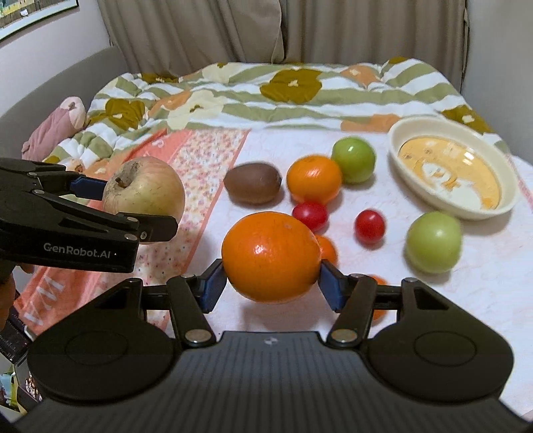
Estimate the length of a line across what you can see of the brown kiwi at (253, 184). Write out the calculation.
True size ≈ 6.3 cm
Endpoints: (224, 187), (281, 182)
Size in pixels = √((281 - 224)² + (187 - 182)²) = 57 px
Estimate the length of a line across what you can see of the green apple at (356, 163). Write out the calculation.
True size ≈ 5.5 cm
Endpoints: (344, 137), (365, 182)
Size in pixels = √((365 - 344)² + (182 - 137)²) = 50 px
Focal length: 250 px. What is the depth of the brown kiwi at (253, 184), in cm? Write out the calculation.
Depth = focal length · true size / size in pixels = 250 · 6.3 / 57 = 27.6 cm
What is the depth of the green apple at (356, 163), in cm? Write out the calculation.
Depth = focal length · true size / size in pixels = 250 · 5.5 / 50 = 27.5 cm
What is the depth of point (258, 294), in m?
0.117
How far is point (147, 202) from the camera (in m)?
0.159
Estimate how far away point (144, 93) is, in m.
1.078
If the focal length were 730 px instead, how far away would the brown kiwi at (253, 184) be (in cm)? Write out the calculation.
Depth = focal length · true size / size in pixels = 730 · 6.3 / 57 = 80.7 cm
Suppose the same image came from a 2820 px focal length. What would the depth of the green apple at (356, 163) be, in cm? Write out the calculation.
Depth = focal length · true size / size in pixels = 2820 · 5.5 / 50 = 310.2 cm
